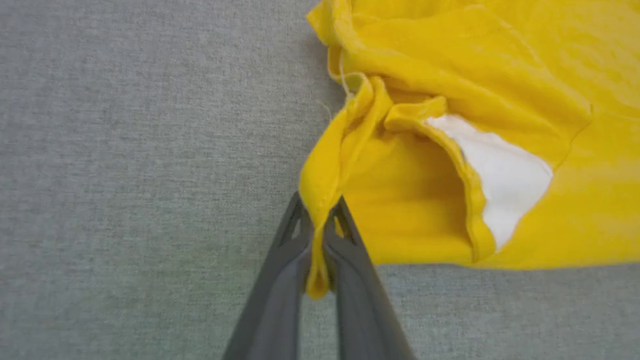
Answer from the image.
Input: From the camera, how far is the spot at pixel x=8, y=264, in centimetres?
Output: 10.8 centimetres.
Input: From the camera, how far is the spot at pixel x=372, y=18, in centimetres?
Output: 16.2 centimetres.
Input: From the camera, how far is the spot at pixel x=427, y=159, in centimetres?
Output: 13.9 centimetres.
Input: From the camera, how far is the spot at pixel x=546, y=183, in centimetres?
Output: 15.1 centimetres.
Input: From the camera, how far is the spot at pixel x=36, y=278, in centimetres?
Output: 10.9 centimetres.
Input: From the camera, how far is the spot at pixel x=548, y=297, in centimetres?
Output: 14.7 centimetres.
